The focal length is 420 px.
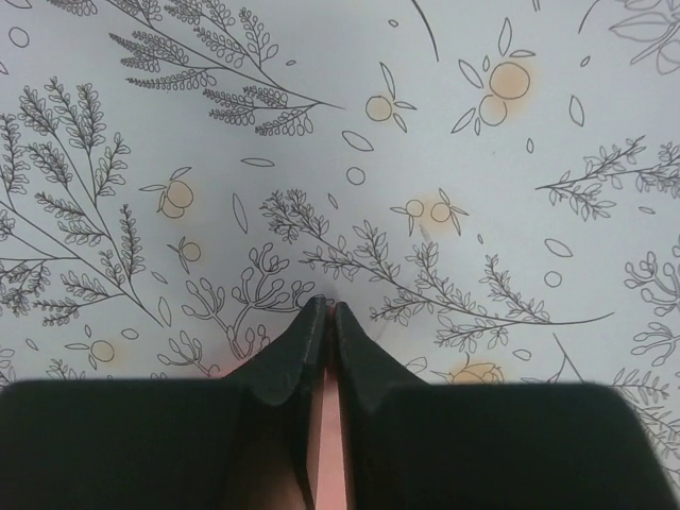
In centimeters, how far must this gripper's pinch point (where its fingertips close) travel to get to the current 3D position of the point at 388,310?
2.2

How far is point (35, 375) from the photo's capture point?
0.531ft

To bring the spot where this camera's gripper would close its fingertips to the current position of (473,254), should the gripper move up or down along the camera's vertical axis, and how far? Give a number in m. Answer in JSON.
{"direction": "up", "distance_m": 0.020}

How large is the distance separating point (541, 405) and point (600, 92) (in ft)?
0.444

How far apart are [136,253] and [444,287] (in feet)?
0.363

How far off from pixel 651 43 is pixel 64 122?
18.9 cm

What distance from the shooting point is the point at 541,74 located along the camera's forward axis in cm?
13.0

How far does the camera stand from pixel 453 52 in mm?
129

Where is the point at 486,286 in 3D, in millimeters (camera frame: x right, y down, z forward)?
(55, 10, 148)

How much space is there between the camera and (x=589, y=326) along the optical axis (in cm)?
15.1

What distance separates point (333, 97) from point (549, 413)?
0.120 meters

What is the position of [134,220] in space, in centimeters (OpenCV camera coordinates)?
(-6.9, -1.3, 14.5)

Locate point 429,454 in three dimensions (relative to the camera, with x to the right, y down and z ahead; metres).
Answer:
(0.008, 0.016, 0.035)

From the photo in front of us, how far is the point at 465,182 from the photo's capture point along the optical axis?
0.139m

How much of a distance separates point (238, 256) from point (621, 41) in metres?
0.140

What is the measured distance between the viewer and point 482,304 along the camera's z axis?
0.491 ft

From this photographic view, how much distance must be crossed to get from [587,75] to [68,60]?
0.541 ft

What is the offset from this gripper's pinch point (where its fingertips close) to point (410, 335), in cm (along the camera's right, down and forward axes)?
(3.0, 1.0, 0.4)

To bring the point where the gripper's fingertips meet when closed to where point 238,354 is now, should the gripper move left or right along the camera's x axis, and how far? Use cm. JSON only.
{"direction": "left", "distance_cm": 3.4}

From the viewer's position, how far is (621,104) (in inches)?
5.16

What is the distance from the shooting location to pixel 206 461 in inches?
1.49

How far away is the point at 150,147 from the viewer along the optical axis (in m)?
0.138
